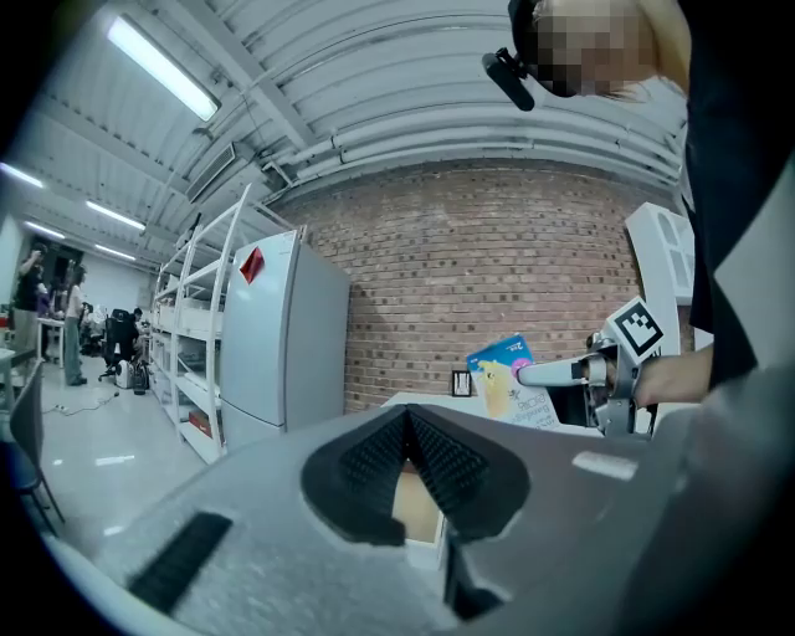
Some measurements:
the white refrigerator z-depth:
68.2 cm
